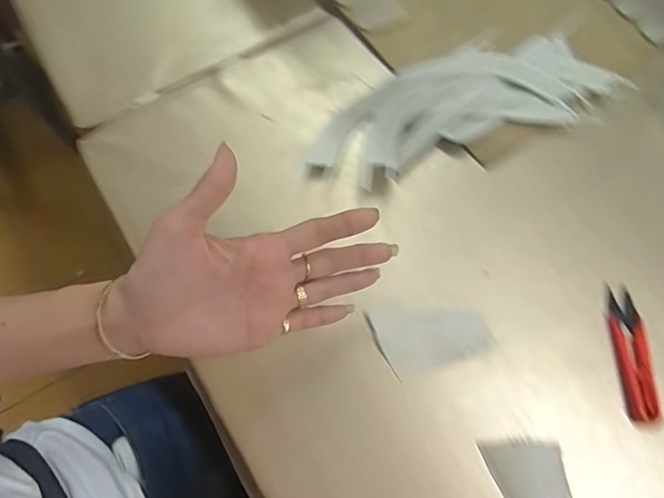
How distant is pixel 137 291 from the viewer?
0.889 feet

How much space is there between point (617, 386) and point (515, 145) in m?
0.21

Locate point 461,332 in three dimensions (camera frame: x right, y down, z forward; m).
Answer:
(0.102, 0.066, 0.382)

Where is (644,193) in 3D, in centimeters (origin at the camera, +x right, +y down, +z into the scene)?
(26.7, -4.8, 41.7)

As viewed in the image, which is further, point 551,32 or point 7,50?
point 7,50

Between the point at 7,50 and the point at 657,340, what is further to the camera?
the point at 7,50

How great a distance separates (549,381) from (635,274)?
11.7cm

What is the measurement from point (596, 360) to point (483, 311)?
3.53 inches

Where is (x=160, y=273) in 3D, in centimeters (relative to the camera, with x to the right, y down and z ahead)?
(-9.4, 1.4, 26.8)

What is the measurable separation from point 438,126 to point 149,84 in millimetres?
275

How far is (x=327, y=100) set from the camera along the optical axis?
45.5 cm

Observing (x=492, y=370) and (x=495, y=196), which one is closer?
(x=492, y=370)

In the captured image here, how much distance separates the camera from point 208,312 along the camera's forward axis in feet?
0.94

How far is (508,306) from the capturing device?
0.39 metres

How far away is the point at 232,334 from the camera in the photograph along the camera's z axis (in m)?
0.30

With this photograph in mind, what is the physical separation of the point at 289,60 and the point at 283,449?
1.150ft

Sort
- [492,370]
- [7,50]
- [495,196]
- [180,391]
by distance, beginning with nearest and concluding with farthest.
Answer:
1. [492,370]
2. [495,196]
3. [180,391]
4. [7,50]

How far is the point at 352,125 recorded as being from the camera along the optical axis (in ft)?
1.43

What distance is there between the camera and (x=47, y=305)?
299mm

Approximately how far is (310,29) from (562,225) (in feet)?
1.00

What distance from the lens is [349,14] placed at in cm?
46.9

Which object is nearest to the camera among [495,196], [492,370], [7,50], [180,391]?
[492,370]

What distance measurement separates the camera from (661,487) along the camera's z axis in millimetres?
346
